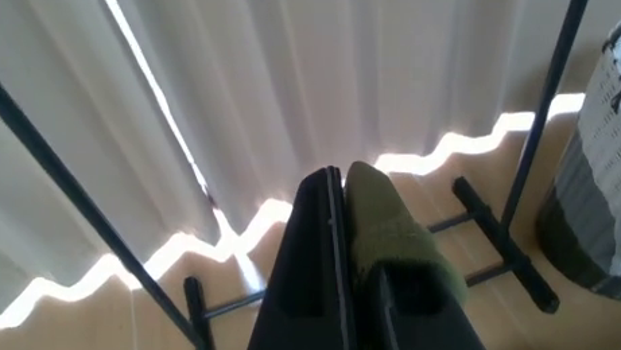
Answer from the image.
Looking through the camera, the spot at pixel x=372, y=154 is about 1164 mm away.
Comparing the spot at pixel x=19, y=131 and the spot at pixel x=464, y=53, the more distant object is the spot at pixel x=464, y=53.
The estimated depth of the spot at pixel x=394, y=32 from the camera is 930 mm.
In the real scene, the spot at pixel x=394, y=32 and the spot at pixel x=464, y=53 are separated by 206 mm, point to point.
As far as I can tell, the spot at pixel x=392, y=100 is 1061 mm from the camera.
The spot at pixel x=216, y=177 sits 1030 mm from the camera.
The spot at pixel x=96, y=251 has a depth from the camera of 1126 mm.
